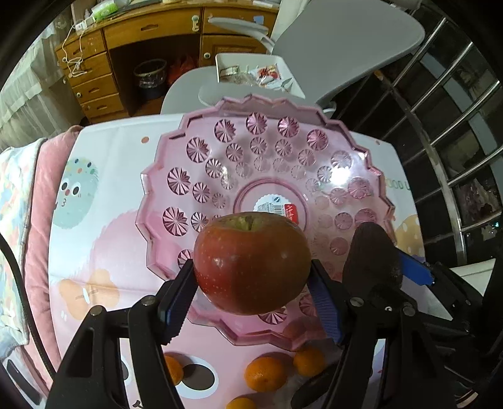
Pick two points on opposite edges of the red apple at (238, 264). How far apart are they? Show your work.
Physical span ≈ 5.9 cm
Endpoints: (194, 271), (311, 255)
Apparent span = √((311 − 194)² + (271 − 255)²) = 118 px
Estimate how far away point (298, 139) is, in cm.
24.1
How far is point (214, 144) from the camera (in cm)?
21.7
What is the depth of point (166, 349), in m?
0.164
